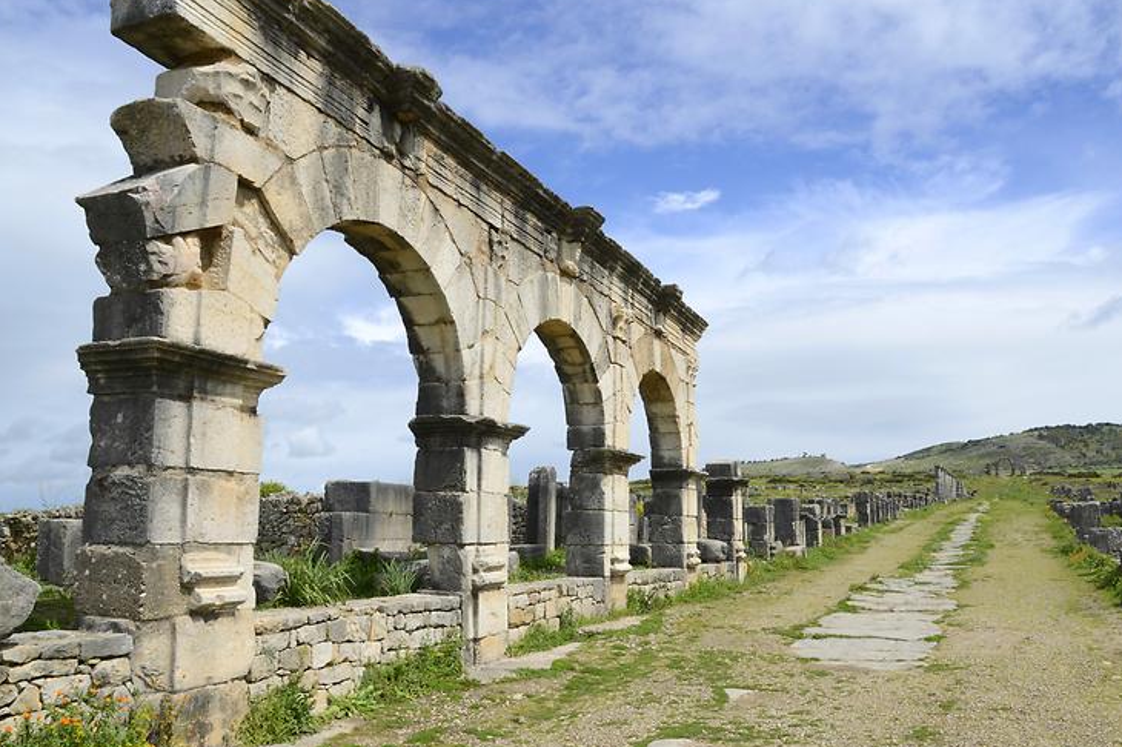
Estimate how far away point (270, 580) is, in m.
7.348
